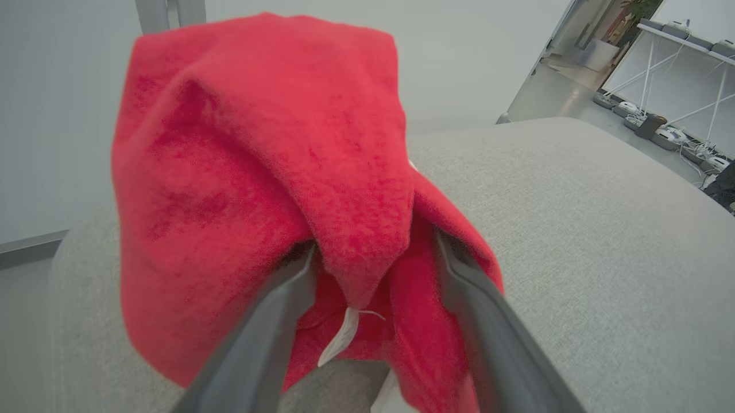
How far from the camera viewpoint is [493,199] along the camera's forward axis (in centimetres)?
31.7

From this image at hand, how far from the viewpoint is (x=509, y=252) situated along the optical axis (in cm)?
25.9

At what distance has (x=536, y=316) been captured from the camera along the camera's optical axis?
0.214 metres

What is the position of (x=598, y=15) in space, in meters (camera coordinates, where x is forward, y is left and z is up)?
(3.030, -2.600, 2.144)

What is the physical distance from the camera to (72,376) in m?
0.148

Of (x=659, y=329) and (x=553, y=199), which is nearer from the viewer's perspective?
(x=659, y=329)

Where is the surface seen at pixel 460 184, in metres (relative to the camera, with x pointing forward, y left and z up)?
(0.323, -0.107, 0.024)

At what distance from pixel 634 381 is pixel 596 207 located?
23.0cm

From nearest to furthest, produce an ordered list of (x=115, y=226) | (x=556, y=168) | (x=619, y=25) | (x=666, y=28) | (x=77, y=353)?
(x=77, y=353) < (x=115, y=226) < (x=556, y=168) < (x=666, y=28) < (x=619, y=25)

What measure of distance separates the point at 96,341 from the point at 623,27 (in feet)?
14.528

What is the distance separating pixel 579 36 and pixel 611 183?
4012mm

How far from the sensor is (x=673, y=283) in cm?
27.2

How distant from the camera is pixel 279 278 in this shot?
8.2 cm

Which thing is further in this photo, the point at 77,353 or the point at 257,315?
the point at 77,353

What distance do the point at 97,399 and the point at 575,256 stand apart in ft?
1.243

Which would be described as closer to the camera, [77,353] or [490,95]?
[77,353]

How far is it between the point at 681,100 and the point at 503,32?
100.53 inches

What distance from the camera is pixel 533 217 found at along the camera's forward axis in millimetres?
307

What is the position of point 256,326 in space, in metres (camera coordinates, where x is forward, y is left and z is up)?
(0.069, 0.027, -0.030)

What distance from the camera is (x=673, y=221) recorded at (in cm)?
36.2

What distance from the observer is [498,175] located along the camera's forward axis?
35.6cm

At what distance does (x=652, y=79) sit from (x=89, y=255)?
3.535m

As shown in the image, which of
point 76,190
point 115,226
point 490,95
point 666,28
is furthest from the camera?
point 666,28
